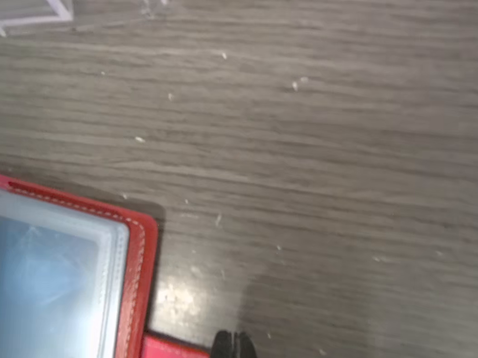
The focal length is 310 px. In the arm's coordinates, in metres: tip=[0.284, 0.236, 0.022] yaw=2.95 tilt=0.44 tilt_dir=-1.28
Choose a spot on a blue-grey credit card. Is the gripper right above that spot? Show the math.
Blue-grey credit card: at (30, 275)
Where the gripper would land: (239, 329)
Gap right in the picture ≈ -0.071 m
Gap up in the picture ≈ 0.017 m
Picture right, in the arm's axes = (cos(yaw), sin(yaw)) = (cos(2.95), sin(2.95)) = (-0.982, 0.190)
Picture up, in the arm's axes = (-sin(yaw), cos(yaw)) = (-0.190, -0.982)
Move = gap right × picture right + gap up × picture up = -0.071 × (-0.982, 0.190) + 0.017 × (-0.190, -0.982) = (0.066, -0.030) m
Target = tip + move = (0.284, 0.236) + (0.066, -0.030) = (0.350, 0.206) m
Distance to move = √(0.066² + (-0.030)²) = 0.072 m
Lined up (within 0.02 m)? 0.072 ≥ 0.02, so no
